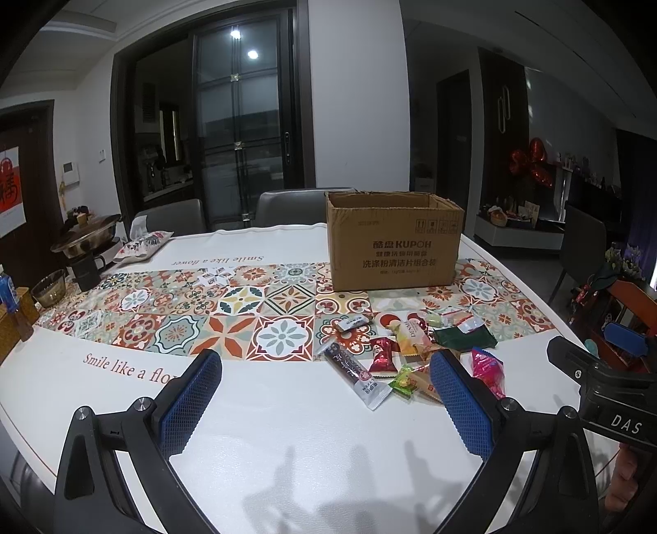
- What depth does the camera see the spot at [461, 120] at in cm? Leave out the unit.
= 226.7
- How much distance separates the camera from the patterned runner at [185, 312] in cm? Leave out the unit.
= 40.2
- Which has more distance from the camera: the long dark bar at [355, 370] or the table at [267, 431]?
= long dark bar
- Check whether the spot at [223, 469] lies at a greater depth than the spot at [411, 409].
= No.
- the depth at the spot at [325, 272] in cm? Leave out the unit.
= 51.7
